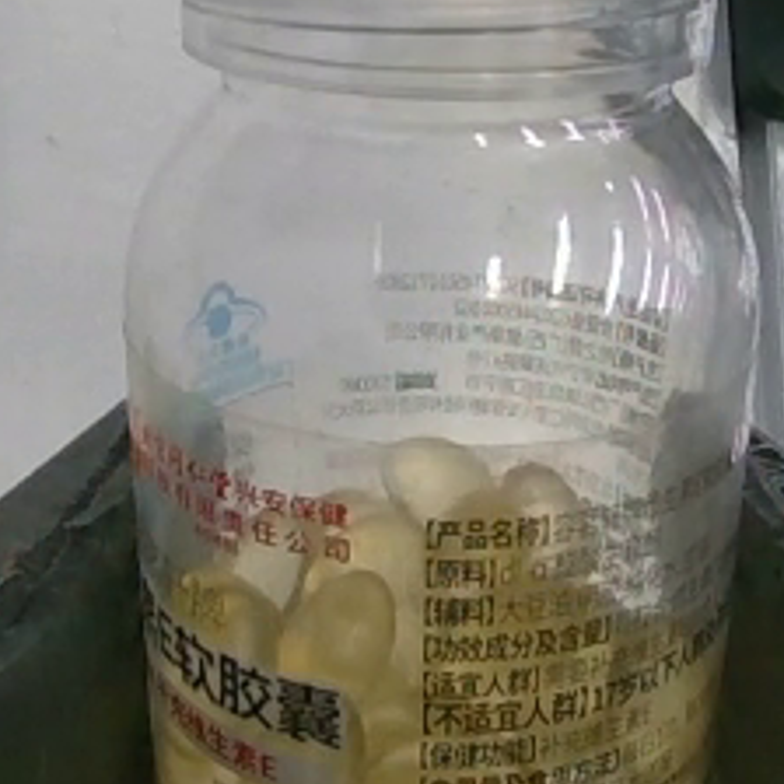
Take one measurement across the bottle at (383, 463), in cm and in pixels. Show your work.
Physical size ≈ 4.6 cm
Edges: (134, 463), (740, 463)
Apparent size = 740 − 134 = 606 px
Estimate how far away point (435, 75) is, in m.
0.087
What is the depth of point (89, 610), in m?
0.101
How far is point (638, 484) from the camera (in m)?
0.096
